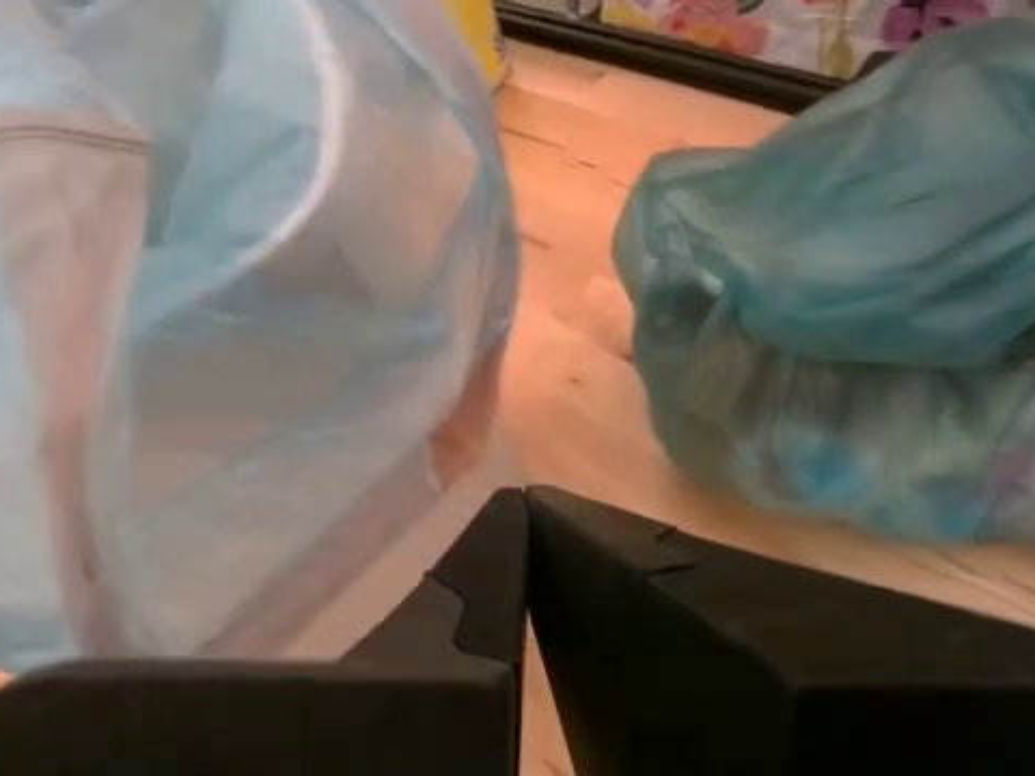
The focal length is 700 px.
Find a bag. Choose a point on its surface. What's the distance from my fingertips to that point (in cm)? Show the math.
Where the fingertips would meet: pixel (522, 512), depth ~ 10.9 cm
Bag: pixel (880, 268), depth ~ 23.3 cm
Ahead = object depth - fingertip depth = 23.3 - 10.9 = 12.4 cm
Right of the fingertips ~ 13.3 cm
Down from the fingertips ~ -6.0 cm
Distance = sqrt(ahead**2 + right**2 + down**2) = sqrt(12.4**2 + 13.3**2 + (-6.0)**2) = 19.1 cm
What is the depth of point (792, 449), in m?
0.285
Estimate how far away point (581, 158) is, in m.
0.545
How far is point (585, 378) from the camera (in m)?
0.440
